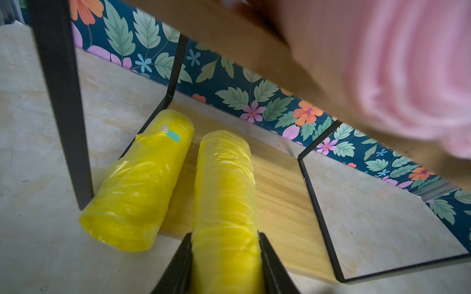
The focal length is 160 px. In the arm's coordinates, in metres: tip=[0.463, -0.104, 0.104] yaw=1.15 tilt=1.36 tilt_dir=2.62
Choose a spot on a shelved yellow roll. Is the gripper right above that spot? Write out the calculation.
Shelved yellow roll: at (123, 215)
Spot straight below the gripper: (227, 240)
Gap right in the image: about -0.062 m
Gap up in the image: about 0.015 m
Image right, in the arm's axes = (cos(yaw), sin(yaw)) = (cos(1.15), sin(1.15)) = (0.408, 0.913)
Image up, in the arm's axes = (-sin(yaw), cos(yaw)) = (-0.913, 0.408)
Move = gap right * image right + gap up * image up = -0.062 * (0.408, 0.913) + 0.015 * (-0.913, 0.408) = (-0.039, -0.050) m
Goal = tip + move = (0.463, -0.104) + (-0.039, -0.050) = (0.424, -0.154) m
Distance to move = sqrt((-0.039)^2 + (-0.050)^2) = 0.063 m
Lined up (within 0.02 m)? 0.063 >= 0.02, so no
